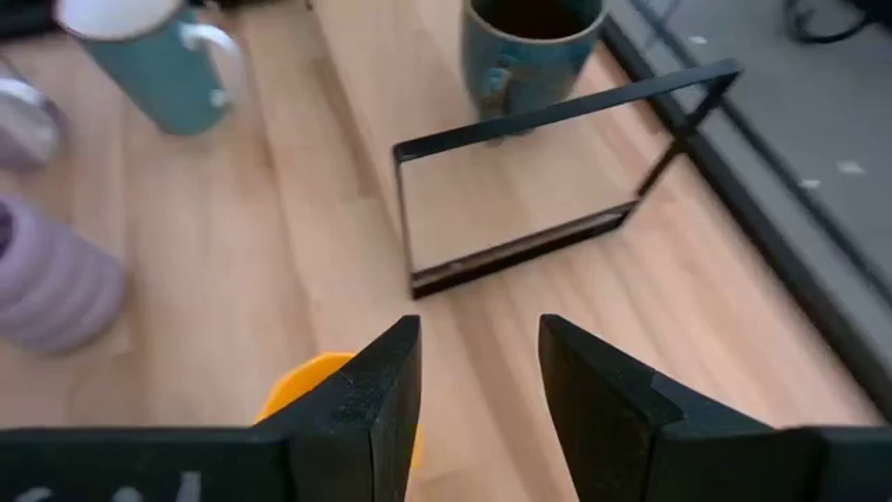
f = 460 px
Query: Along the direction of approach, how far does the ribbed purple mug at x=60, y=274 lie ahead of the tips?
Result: 0.186 m
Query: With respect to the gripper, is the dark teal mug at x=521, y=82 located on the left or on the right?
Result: right
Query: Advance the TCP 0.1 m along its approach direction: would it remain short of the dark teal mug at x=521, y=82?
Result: yes
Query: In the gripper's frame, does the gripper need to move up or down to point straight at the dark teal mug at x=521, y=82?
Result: up
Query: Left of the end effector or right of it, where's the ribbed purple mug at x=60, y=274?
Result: left
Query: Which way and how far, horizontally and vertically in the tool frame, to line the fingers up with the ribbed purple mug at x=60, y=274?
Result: left 0.272 m, down 0.064 m
